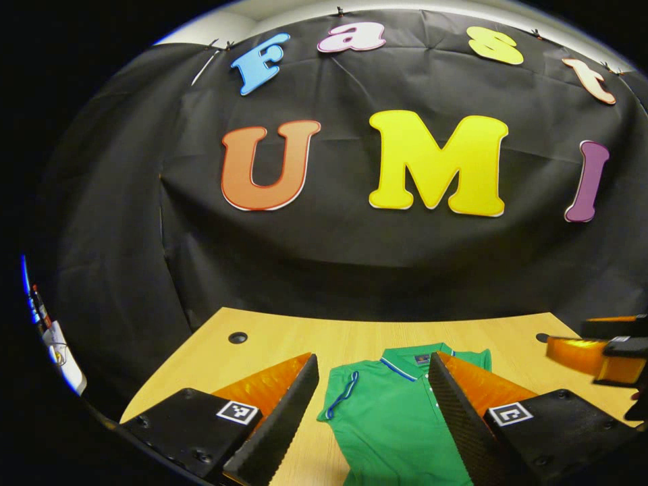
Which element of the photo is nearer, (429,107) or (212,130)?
(429,107)

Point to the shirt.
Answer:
(393,418)

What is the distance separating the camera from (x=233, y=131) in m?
0.510

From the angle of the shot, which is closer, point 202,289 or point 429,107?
point 429,107

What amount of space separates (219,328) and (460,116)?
2.938 feet

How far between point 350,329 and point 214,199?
56.7 cm

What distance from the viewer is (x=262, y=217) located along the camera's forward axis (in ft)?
1.844

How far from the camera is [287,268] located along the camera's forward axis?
1.939 ft

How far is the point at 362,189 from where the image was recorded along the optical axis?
496 millimetres

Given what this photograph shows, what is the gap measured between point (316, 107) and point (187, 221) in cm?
54.0

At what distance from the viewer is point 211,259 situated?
0.626 m

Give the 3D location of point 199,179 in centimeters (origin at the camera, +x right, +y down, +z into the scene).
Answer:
(-39.0, -21.5, 56.0)

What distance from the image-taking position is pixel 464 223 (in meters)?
0.450

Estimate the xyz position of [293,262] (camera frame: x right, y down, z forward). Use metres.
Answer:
(-0.084, 0.059, 0.581)

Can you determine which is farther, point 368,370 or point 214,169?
point 214,169

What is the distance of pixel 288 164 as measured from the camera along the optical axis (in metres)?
0.515

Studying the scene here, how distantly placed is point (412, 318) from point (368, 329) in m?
0.146

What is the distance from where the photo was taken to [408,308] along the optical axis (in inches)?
21.95
